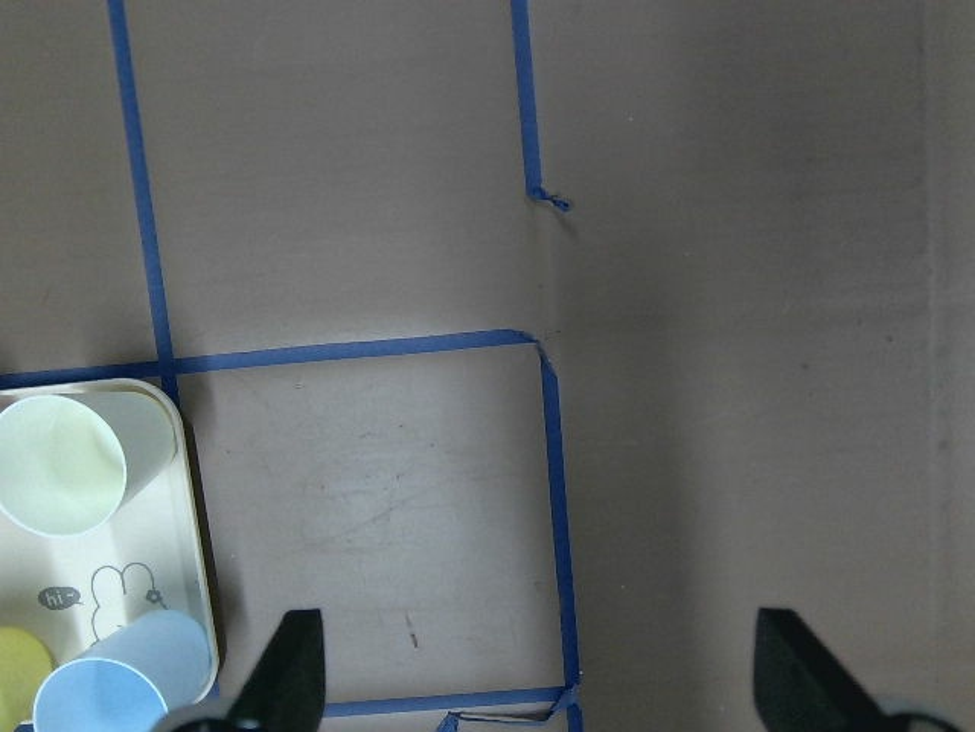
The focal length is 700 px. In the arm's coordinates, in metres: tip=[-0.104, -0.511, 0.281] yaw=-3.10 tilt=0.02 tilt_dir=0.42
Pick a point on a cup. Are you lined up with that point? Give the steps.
Cup: at (79, 453)
Spot straight below the gripper: (520, 409)
Gap right in the image ≈ -0.279 m
Gap up in the image ≈ -0.026 m
Image right, in the arm's axes = (cos(yaw), sin(yaw)) = (cos(-3.10), sin(-3.10)) = (-0.999, -0.042)
Image up, in the arm's axes = (-sin(yaw), cos(yaw)) = (0.042, -0.999)
Move = gap right · image right + gap up · image up = -0.279 · (-0.999, -0.042) + (-0.026) · (0.042, -0.999) = (0.278, 0.038) m
New position = tip + move = (-0.104, -0.511) + (0.278, 0.038) = (0.174, -0.473) m
Distance to move = √(0.278² + 0.038²) = 0.281 m
Lined up (within 0.02 m)? 0.281 ≥ 0.02, so no
